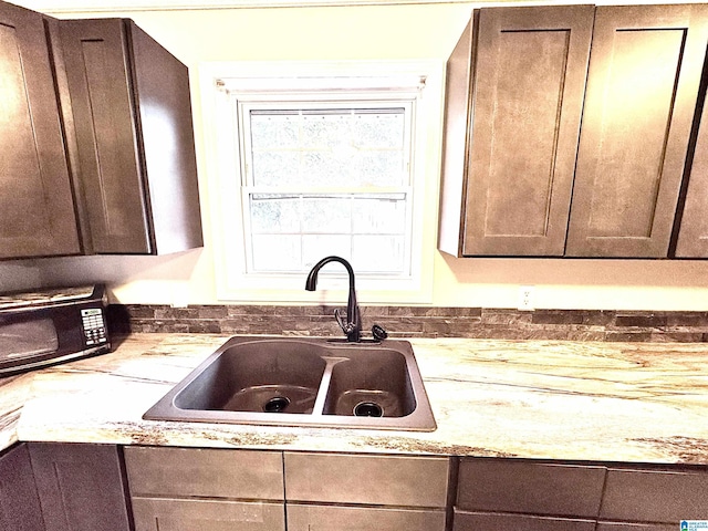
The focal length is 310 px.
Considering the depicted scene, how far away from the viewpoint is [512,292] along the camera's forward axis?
1.43 metres

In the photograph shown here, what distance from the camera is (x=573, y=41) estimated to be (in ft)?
3.18

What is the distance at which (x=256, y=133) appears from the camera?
59.3 inches

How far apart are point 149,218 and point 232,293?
1.69 ft

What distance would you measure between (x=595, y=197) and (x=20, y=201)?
1.96 metres

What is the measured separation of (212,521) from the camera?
0.91 metres

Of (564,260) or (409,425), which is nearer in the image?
(409,425)

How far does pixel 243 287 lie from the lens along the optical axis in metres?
1.50

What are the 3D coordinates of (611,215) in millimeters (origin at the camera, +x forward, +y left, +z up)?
(1062, -891, 174)

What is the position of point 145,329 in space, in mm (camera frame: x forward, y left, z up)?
(1523, 1036, -316)

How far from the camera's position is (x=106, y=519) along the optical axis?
36.1 inches

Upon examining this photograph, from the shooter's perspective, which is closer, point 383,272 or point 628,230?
point 628,230

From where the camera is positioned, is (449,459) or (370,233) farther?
(370,233)

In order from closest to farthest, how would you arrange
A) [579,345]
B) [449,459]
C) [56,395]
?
[449,459]
[56,395]
[579,345]

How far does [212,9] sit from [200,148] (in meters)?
0.57

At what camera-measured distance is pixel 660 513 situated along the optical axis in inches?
32.6

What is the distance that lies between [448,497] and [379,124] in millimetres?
1469

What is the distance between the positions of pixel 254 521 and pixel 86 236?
113cm

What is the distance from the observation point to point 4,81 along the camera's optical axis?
975mm

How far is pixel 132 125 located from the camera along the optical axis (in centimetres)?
105

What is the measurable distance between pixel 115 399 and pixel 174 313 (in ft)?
1.90

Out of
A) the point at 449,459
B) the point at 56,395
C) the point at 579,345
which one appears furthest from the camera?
the point at 579,345

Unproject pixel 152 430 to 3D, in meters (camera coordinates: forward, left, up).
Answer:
(0.86, 0.56, -0.46)
